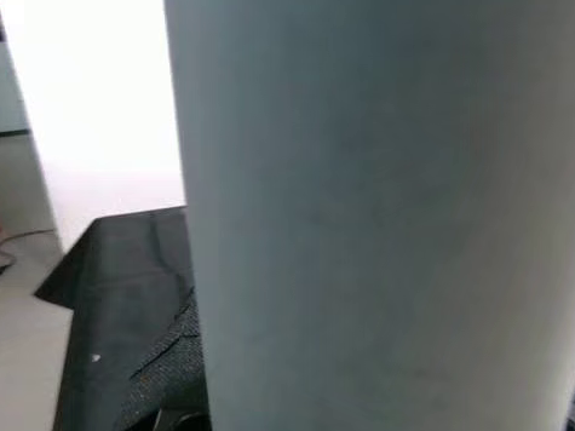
Of pixel [538, 155] and pixel [88, 303], the one in front from the camera's view is pixel [538, 155].
Pixel [338, 317] is at a depth of 5.7 centimeters.
As the crow flies, pixel [88, 303] to pixel [544, 38] is 38.1 centimeters.
Pixel [281, 357] and pixel [161, 398] are 1.9 centimeters apart.
In the comparison between pixel [161, 398] and pixel [544, 38], the closer to the camera is pixel [544, 38].
Along the camera's viewing axis, pixel [433, 415] is 6.0 centimeters out.
The distance separating pixel [538, 155] and pixel [433, 415] is roughly 3.4 centimeters.
Looking through the camera, pixel [281, 357] is about 6.0 centimeters away.
